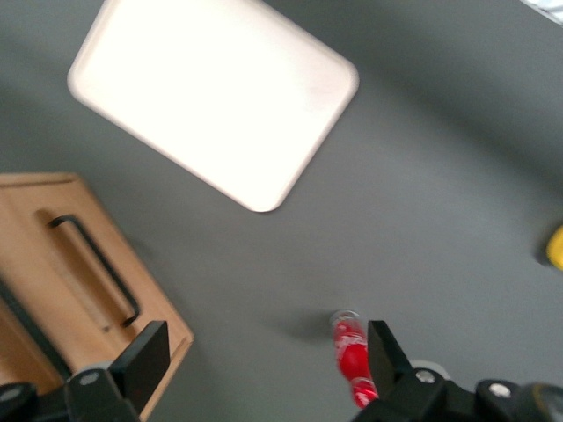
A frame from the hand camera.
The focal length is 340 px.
### How far away from the viewer does the red bottle at (354,360) sit?
45.1 cm or so.

### Is point (381,213) less than 30 cm away from where the picture was taken? (Y/N)
N.

### Between point (275,114) and point (381,213), what's the distance?
Roughly 23.2 cm.

### Length of the straight line joining point (309,382) and the red bottle at (354,360)?
Roughly 19.4 cm.

### Is point (309,382) more distant from the camera than 100 cm? (Y/N)
N.

### Point (52,197) — depth?
Its depth is about 47.3 cm.

